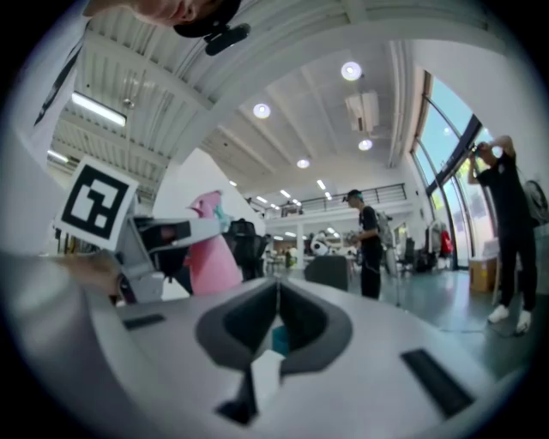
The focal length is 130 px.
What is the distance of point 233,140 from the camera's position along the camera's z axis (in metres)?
5.602

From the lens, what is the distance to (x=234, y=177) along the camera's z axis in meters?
7.962

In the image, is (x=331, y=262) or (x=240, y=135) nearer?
(x=331, y=262)

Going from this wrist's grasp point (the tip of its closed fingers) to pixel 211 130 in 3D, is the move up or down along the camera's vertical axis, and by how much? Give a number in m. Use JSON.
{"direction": "up", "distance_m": 1.258}

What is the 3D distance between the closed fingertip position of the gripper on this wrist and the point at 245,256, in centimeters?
135.9

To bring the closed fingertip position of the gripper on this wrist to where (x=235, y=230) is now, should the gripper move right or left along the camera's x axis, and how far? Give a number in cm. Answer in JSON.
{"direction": "left", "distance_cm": 48.7}

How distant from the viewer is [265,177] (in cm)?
832.8

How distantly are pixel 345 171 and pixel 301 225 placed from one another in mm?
3557

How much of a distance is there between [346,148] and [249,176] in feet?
20.746

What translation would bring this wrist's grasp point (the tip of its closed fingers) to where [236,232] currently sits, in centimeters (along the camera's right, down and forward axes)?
(-47.2, 14.6, 127.7)

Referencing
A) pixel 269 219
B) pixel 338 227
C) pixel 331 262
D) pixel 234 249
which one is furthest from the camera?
pixel 269 219

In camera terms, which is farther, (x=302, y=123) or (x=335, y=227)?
(x=335, y=227)

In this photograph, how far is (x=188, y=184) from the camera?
2800 millimetres

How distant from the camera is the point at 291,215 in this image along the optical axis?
7.035 metres

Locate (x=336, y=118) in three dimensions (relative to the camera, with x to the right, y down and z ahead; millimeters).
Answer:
(2400, -4033, 4366)

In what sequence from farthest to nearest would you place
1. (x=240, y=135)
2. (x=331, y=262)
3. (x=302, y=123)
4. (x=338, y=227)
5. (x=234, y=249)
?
(x=338, y=227)
(x=240, y=135)
(x=302, y=123)
(x=234, y=249)
(x=331, y=262)

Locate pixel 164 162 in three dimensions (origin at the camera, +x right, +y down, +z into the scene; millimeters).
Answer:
(-2751, -1259, 2335)

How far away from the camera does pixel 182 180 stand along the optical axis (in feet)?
8.628

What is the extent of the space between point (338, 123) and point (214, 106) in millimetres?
5429

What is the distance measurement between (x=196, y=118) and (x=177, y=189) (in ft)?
5.860

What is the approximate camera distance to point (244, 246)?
1.360 metres

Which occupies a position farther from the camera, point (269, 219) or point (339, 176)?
point (269, 219)

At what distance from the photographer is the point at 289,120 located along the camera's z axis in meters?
4.664

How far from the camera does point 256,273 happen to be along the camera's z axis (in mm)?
1385

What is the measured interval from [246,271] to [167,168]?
2.855 m

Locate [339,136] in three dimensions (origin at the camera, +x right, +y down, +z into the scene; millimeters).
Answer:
(2843, -3718, 5219)

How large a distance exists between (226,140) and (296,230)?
6127 mm
